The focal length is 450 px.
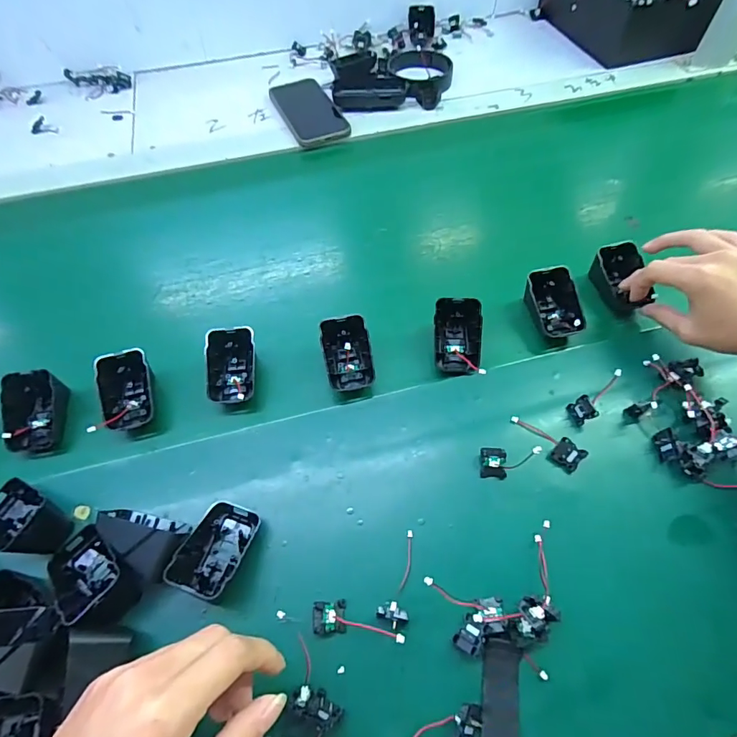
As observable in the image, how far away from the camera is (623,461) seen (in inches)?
15.11

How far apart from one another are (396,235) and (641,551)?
0.756m

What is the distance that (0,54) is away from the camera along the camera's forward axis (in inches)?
26.95

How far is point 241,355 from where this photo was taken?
1.413ft

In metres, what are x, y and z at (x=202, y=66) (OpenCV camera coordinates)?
(-0.280, -0.509, 0.754)

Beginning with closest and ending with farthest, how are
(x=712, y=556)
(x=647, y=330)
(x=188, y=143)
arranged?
(x=712, y=556) → (x=647, y=330) → (x=188, y=143)

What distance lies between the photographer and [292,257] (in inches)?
20.22

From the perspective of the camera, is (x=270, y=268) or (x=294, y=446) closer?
(x=294, y=446)

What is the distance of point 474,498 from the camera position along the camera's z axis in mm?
371

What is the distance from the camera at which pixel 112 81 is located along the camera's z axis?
711mm

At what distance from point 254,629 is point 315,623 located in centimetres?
4.7

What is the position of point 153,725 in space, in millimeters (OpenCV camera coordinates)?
(-94, 156, 196)

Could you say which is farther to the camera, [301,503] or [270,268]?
[270,268]

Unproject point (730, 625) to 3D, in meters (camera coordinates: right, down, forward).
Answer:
(0.261, 0.185, 0.322)

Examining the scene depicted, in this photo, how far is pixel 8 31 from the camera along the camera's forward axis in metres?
0.677

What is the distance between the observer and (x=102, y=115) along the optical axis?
0.667m

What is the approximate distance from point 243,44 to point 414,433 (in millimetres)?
744

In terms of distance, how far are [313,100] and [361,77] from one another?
0.273 feet

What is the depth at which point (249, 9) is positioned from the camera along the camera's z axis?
72.4cm

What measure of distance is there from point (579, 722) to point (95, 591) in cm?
34.2

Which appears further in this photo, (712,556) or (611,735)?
(712,556)

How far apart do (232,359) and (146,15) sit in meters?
0.627

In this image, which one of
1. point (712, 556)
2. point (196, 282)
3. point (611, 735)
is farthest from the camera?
point (196, 282)
